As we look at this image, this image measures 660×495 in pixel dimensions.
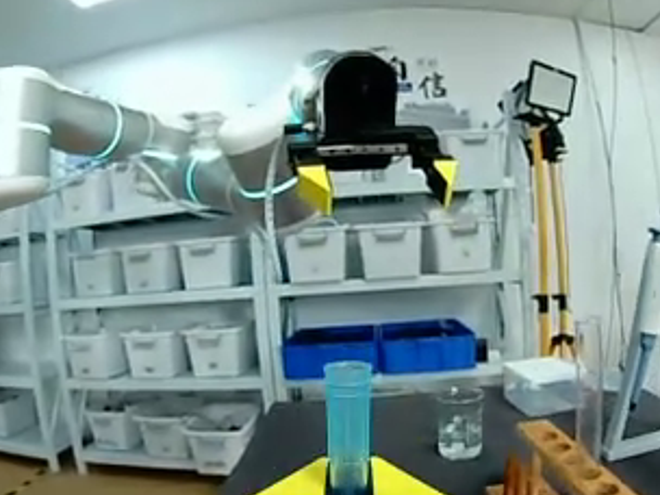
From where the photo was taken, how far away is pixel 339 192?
2.004 metres

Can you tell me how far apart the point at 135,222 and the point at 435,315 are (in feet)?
5.725

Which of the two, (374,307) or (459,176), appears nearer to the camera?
(459,176)

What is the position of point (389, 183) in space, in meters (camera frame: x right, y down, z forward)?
(0.263, -0.288, 2.021)

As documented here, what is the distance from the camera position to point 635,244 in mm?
2441

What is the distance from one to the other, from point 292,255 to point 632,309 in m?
2.149

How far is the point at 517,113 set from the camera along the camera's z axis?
177.3 centimetres

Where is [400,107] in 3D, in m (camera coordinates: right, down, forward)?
(0.399, -0.818, 2.553)

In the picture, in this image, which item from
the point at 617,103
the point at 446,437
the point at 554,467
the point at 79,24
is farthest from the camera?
the point at 617,103

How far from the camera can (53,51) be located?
2.524 metres

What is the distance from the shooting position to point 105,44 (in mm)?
2623

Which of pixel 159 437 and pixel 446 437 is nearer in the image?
pixel 446 437

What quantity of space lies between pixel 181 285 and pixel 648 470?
6.992 ft

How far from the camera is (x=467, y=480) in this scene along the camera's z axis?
46.2 centimetres

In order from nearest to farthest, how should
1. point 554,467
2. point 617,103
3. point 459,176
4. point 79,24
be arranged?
point 554,467 < point 459,176 < point 79,24 < point 617,103

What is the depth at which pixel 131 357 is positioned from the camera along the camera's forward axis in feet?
6.810

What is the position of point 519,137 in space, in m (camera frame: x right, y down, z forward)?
(0.857, -0.519, 1.932)

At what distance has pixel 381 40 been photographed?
102.22 inches

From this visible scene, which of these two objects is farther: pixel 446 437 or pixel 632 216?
pixel 632 216

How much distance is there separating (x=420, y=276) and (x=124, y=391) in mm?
1858

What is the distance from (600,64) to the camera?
2.504m

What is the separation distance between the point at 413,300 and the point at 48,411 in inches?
87.17

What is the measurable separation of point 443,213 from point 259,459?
152.6 cm
